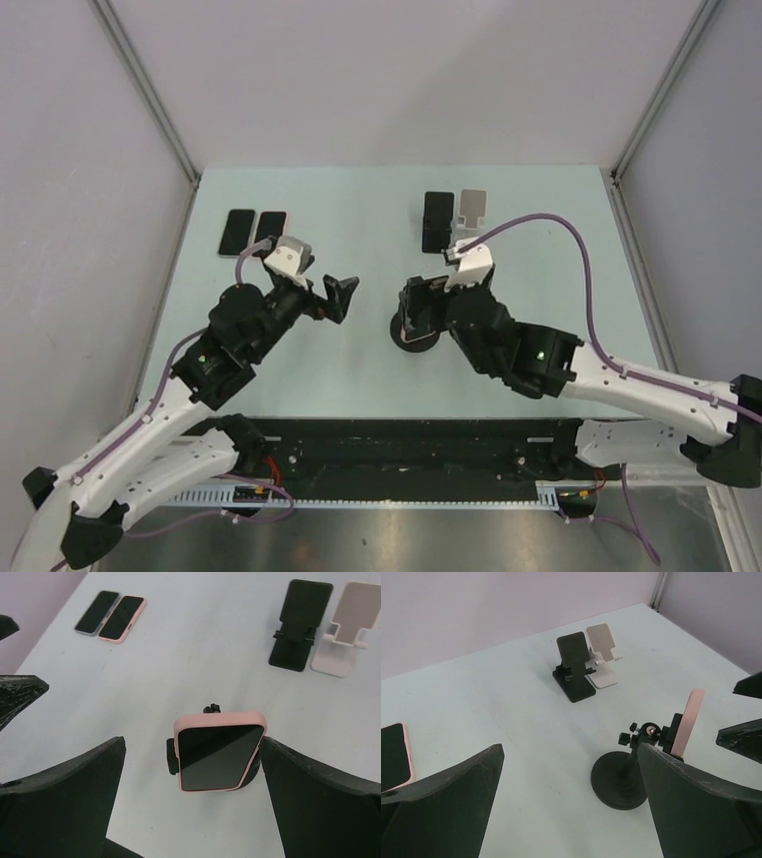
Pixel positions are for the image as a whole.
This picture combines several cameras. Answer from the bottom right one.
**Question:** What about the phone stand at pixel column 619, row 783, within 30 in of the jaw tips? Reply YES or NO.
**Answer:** YES

